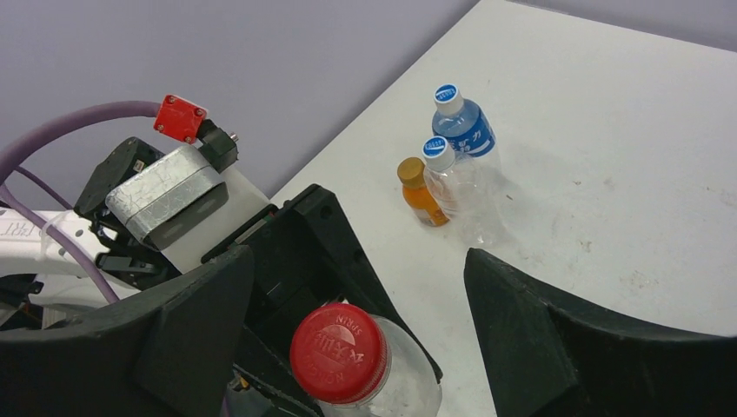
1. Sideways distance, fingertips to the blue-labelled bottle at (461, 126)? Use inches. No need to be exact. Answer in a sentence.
The sideways correction needed to align the end effector with the blue-labelled bottle at (461, 126) is 5 in to the right.
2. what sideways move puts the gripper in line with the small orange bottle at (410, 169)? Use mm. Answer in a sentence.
In the left-right direction, the small orange bottle at (410, 169) is displaced from the claw by 66 mm to the right.
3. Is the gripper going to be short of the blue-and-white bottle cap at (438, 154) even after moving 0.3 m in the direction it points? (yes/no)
No.
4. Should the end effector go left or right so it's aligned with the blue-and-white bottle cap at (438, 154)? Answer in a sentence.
Horizontally, the blue-and-white bottle cap at (438, 154) is offset from the gripper to the right.
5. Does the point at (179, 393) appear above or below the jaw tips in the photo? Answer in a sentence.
In the photo, the point at (179, 393) is below the jaw tips.
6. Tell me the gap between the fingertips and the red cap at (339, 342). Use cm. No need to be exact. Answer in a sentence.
The gap from the gripper tips to the red cap at (339, 342) is around 4 cm.
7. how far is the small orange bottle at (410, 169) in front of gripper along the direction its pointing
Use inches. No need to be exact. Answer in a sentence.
The approach-axis offset between the TCP and the small orange bottle at (410, 169) is 12 in.
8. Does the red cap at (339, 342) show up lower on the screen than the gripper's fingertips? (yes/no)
Yes.
